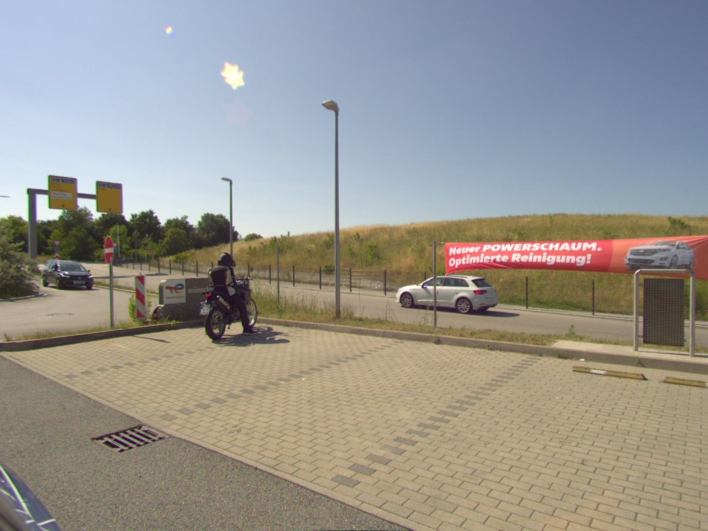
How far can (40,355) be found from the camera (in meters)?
7.49

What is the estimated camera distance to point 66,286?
2626cm

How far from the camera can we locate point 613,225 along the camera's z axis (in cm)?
3801

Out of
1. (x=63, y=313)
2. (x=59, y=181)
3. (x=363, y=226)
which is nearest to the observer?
(x=63, y=313)

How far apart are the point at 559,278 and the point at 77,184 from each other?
42487mm

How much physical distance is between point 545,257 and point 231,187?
1331 centimetres

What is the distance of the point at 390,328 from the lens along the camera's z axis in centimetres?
884

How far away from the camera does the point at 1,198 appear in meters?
51.4

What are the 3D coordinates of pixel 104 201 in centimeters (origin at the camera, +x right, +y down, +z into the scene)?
(-2478, -616, 4422)

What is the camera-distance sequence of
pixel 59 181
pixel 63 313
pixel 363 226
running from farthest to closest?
1. pixel 363 226
2. pixel 59 181
3. pixel 63 313

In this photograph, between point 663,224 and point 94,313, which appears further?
point 663,224

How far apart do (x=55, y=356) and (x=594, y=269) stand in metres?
9.38

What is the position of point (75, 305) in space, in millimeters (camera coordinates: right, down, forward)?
(-11556, 1617, 18572)

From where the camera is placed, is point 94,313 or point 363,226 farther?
point 363,226

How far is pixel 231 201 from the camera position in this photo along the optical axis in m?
18.2

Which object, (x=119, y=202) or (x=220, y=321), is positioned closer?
(x=220, y=321)

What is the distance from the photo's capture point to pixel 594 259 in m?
7.88

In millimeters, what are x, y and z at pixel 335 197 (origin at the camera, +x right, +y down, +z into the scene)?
(-443, -1575, 10558)

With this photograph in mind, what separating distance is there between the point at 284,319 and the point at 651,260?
299 inches

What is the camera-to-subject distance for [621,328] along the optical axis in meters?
13.5

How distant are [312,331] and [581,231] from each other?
3483cm

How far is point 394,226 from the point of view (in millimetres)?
50691

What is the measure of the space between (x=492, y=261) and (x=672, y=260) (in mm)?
3013
